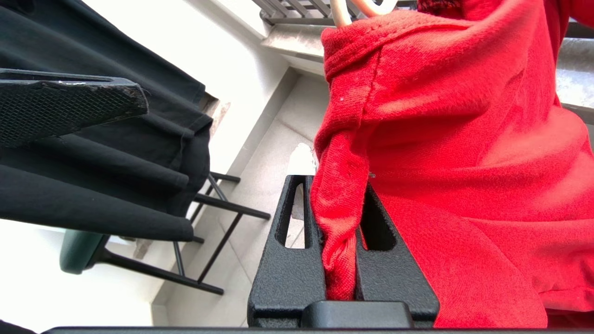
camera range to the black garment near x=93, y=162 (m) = 0.52
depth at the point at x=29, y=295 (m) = 1.24
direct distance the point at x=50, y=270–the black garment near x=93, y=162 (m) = 1.11
